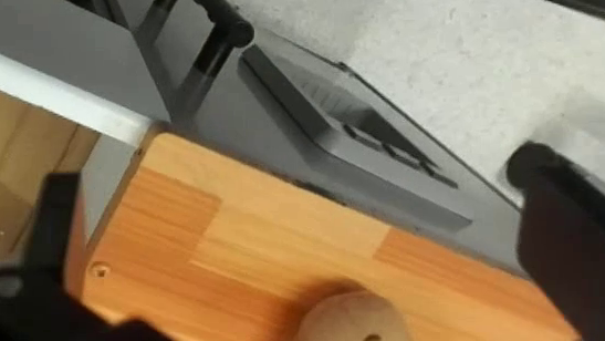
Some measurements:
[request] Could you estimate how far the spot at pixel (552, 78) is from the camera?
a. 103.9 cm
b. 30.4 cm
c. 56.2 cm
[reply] a
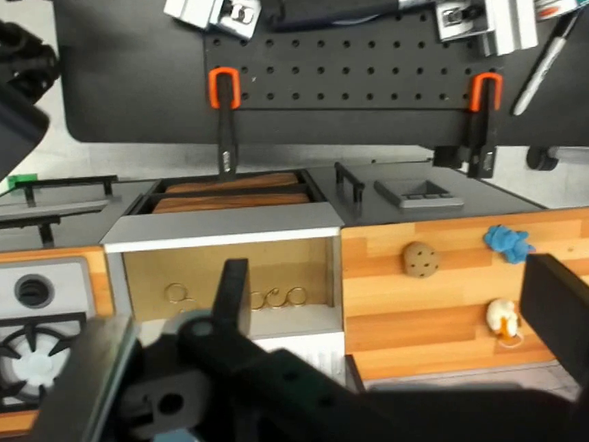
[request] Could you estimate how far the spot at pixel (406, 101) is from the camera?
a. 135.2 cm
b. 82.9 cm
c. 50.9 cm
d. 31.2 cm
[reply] c
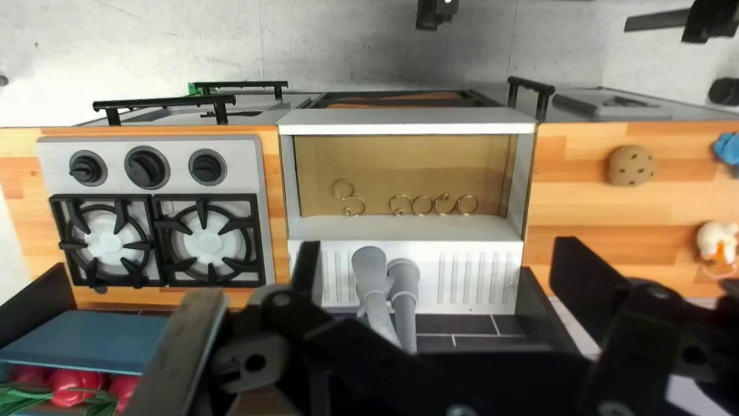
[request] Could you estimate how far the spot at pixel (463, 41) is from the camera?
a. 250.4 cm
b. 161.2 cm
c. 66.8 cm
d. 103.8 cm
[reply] d
